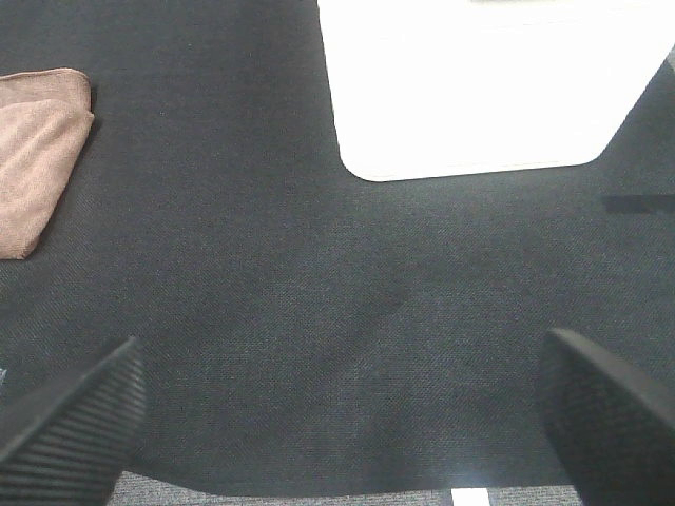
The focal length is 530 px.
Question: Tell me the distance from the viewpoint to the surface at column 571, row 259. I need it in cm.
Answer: I'd say 38.8 cm.

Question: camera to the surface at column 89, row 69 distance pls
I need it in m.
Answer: About 0.511 m.

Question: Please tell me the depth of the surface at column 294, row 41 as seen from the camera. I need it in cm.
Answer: I'd say 52.7 cm.

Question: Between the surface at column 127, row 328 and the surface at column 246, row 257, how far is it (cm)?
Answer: About 9.4 cm apart.

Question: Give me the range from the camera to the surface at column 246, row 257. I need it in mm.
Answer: The surface at column 246, row 257 sits about 394 mm away.

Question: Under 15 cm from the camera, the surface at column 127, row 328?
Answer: no

